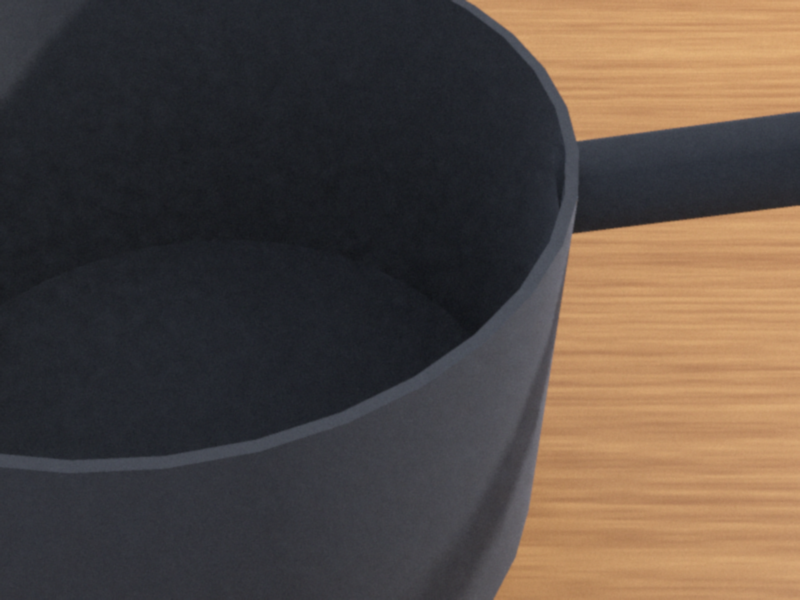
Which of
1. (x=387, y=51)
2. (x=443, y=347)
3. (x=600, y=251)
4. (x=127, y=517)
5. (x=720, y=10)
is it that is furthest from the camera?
(x=720, y=10)

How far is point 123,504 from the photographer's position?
0.820ft

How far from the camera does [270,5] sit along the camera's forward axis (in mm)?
397

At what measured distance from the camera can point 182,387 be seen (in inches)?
16.11

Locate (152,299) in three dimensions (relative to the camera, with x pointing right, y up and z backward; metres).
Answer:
(-0.081, 0.000, -0.438)

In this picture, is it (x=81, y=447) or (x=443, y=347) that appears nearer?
(x=81, y=447)

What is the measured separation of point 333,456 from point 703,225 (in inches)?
9.99

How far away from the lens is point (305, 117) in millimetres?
421

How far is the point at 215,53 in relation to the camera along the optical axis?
1.347 feet

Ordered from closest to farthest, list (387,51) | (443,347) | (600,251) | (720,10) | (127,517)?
(127,517) < (387,51) < (443,347) < (600,251) < (720,10)

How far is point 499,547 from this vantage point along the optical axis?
0.34 metres

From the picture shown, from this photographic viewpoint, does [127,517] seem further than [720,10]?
No

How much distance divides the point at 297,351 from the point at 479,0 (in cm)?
22.9

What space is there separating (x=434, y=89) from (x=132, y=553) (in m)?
0.18

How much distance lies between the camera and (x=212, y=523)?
0.26 meters

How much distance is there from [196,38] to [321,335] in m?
0.10

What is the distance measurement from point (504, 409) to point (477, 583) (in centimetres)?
6.4

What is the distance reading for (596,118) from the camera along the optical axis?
0.52 metres

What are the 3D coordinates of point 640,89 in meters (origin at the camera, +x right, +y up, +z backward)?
(0.096, 0.084, -0.534)

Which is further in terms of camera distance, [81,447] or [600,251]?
[600,251]

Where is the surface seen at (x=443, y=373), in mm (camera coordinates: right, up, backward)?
(9, -14, -262)

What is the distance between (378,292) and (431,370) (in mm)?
180

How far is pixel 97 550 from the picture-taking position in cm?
26.0
